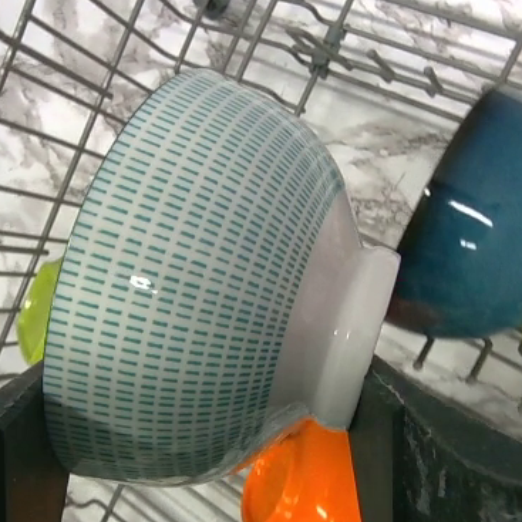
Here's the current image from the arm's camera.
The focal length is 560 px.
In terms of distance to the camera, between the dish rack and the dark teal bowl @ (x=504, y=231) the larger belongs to the dish rack.
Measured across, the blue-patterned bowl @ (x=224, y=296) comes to 2.6 inches.
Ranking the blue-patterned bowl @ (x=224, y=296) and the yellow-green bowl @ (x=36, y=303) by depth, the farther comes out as the yellow-green bowl.
